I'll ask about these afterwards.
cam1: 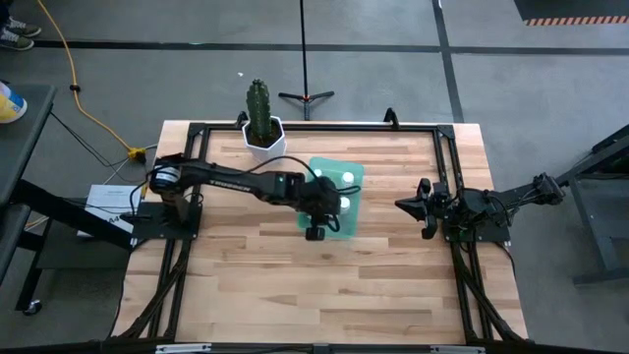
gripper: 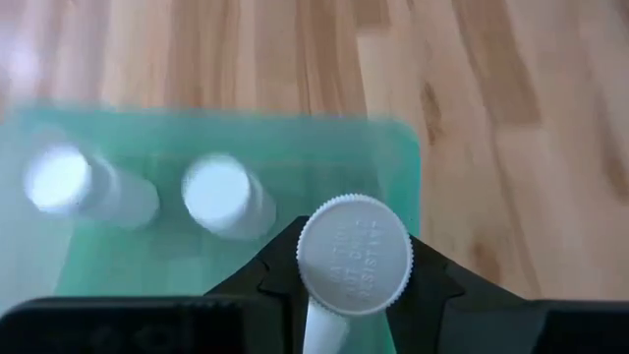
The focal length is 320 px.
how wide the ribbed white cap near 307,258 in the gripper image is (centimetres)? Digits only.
2.6

